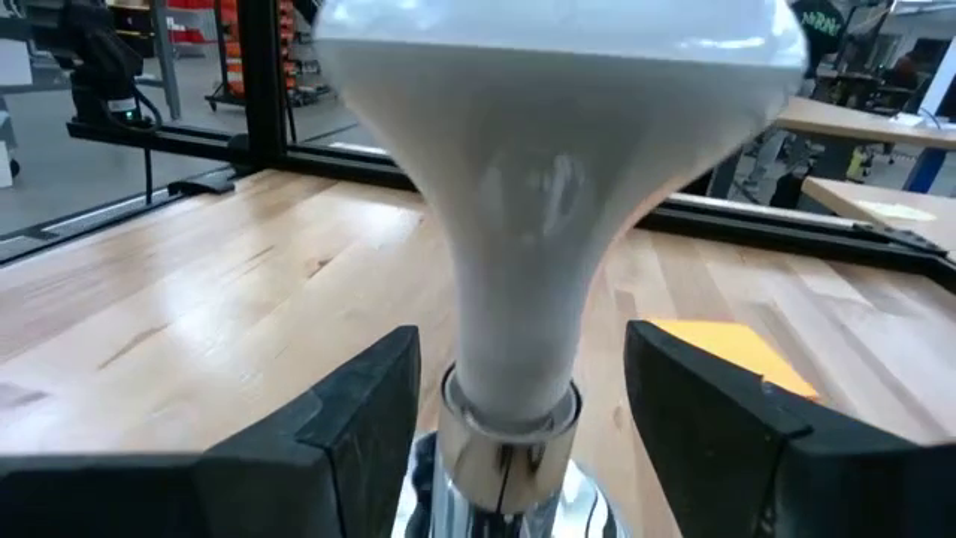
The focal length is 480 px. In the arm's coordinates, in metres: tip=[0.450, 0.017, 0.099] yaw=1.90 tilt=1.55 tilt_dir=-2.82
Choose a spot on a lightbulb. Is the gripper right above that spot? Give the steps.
Lightbulb: pixel (551, 178)
Spot straight below the gripper: below the image
Offset right in the image ≈ -0.005 m
Offset up in the image ≈ -0.024 m (measured in the arm's xy plane; from this camera angle, the point appears above the landing spot)
Image right, in the arm's axes = (cos(yaw), sin(yaw)) = (cos(1.90), sin(1.90)) = (-0.323, 0.946)
Image up, in the arm's axes = (-sin(yaw), cos(yaw)) = (-0.946, -0.323)
Move = offset right × image right + offset up × image up = -0.005 × (-0.323, 0.946) + (-0.024) × (-0.946, -0.323) = (0.024, 0.003) m
Goal = tip + move = (0.450, 0.017) + (0.024, 0.003) = (0.474, 0.020) m
Length of the move = √(0.024² + 0.003²) = 0.024 m
Lined up (within 0.02 m)? 0.024 ≥ 0.02, so no
